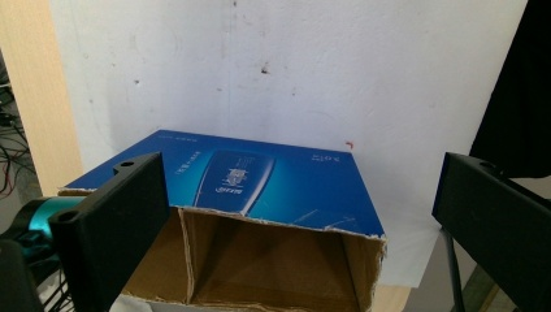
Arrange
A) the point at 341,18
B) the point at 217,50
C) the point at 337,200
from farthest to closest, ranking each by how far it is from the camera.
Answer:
the point at 217,50 → the point at 341,18 → the point at 337,200

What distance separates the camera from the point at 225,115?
1.138 ft

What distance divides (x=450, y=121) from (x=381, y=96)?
0.294 ft

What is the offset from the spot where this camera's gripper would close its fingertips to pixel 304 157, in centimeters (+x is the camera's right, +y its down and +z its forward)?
(2.4, -0.5, 21.0)

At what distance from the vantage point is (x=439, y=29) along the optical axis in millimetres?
296

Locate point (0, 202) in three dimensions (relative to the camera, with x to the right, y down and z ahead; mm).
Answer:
(-1286, 215, 1312)

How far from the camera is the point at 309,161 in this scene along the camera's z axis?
315 millimetres

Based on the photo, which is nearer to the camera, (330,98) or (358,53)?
(358,53)

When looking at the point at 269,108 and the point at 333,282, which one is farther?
the point at 269,108

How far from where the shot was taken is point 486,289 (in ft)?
4.102

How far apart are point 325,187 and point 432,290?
53.75 inches

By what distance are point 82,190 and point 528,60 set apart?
0.518m

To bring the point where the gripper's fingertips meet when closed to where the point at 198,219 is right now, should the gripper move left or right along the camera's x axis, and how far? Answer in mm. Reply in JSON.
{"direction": "left", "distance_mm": 82}

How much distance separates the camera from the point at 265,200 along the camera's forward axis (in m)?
0.229

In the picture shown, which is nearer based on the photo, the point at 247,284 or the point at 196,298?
the point at 196,298

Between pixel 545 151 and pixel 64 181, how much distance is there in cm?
70.0

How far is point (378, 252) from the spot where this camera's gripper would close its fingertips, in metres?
0.141

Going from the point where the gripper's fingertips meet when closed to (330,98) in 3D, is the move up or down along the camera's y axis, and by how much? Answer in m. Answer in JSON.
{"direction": "up", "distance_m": 0.076}

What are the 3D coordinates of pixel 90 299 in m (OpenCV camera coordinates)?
(-0.044, 0.034, 0.067)

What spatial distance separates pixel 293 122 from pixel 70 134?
30.7 cm

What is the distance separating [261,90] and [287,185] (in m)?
0.131

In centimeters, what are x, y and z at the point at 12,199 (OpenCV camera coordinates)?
(-123.0, 20.3, 130.8)

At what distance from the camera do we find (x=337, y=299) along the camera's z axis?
10.36 inches

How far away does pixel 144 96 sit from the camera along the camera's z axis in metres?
0.345

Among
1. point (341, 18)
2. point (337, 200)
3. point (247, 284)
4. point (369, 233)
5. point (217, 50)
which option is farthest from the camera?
point (217, 50)

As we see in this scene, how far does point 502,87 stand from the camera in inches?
14.64

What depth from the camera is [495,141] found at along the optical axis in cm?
39.9
